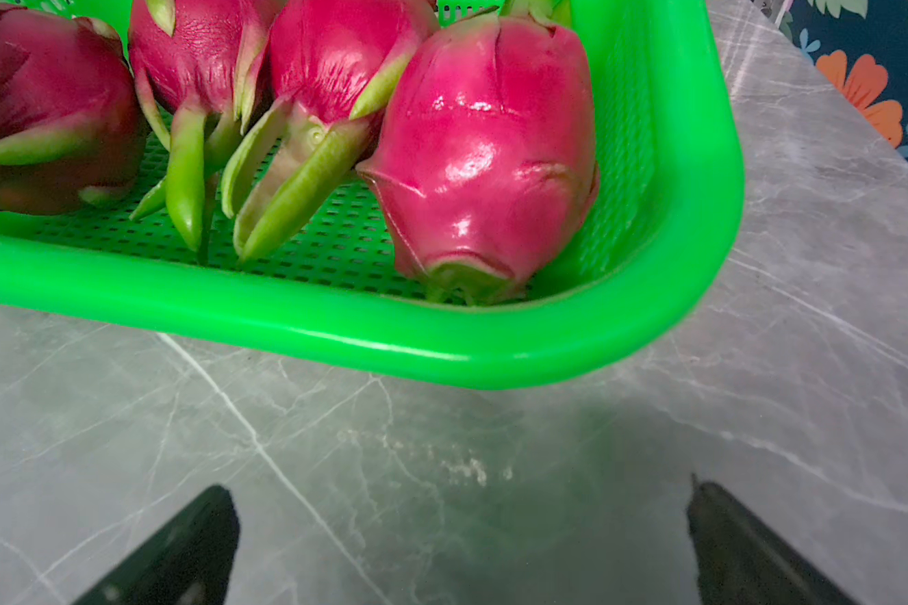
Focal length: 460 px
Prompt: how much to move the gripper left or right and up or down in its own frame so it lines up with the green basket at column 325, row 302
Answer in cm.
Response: 2.8 to the left / 3.1 up

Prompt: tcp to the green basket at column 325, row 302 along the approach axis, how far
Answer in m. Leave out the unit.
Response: 0.025

